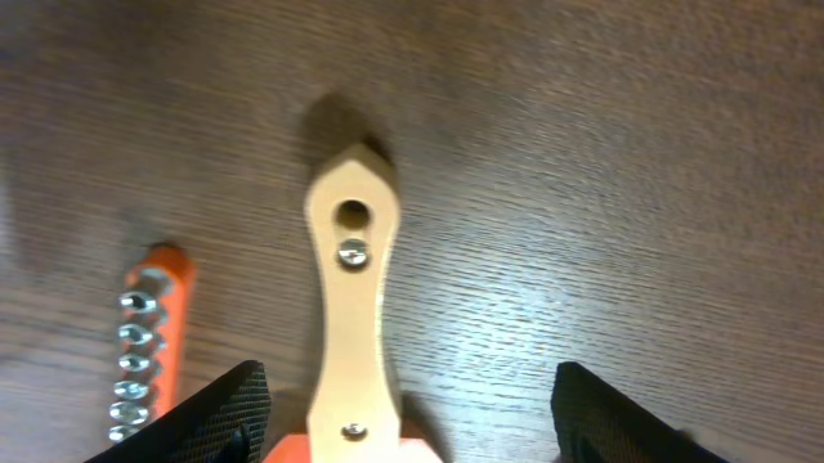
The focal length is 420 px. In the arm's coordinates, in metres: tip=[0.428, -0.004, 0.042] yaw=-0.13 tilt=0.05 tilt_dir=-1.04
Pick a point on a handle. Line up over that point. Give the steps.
Handle: at (350, 296)
Spot straight below the gripper: (404, 266)
Gap right in the image ≈ -0.017 m
Gap up in the image ≈ -0.002 m
Image right, in the arm's axes = (cos(yaw), sin(yaw)) = (cos(-0.13), sin(-0.13)) = (0.992, -0.130)
Image up, in the arm's axes = (-sin(yaw), cos(yaw)) = (0.130, 0.992)
Move = gap right * image right + gap up * image up = -0.017 * (0.992, -0.130) + (-0.002) * (0.130, 0.992) = (-0.017, 0.000) m
Target = tip + move = (0.428, -0.004) + (-0.017, 0.000) = (0.411, -0.004) m
Distance to move = sqrt((-0.017)^2 + 0.000^2) = 0.017 m
Lined up before moving (within 0.02 m)? 0.017 < 0.02, so yes
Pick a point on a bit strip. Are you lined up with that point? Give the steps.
Bit strip: at (147, 347)
Spot straight below the gripper: (404, 266)
Gap right in the image ≈ -0.084 m
Gap up in the image ≈ -0.021 m
Image right, in the arm's axes = (cos(yaw), sin(yaw)) = (cos(-0.13), sin(-0.13)) = (0.992, -0.130)
Image up, in the arm's axes = (-sin(yaw), cos(yaw)) = (0.130, 0.992)
Move = gap right * image right + gap up * image up = -0.084 * (0.992, -0.130) + (-0.021) * (0.130, 0.992) = (-0.086, -0.010) m
Target = tip + move = (0.428, -0.004) + (-0.086, -0.010) = (0.342, -0.014) m
Distance to move = sqrt((-0.086)^2 + (-0.010)^2) = 0.087 m
Lined up (within 0.02 m)? 0.087 >= 0.02, so no
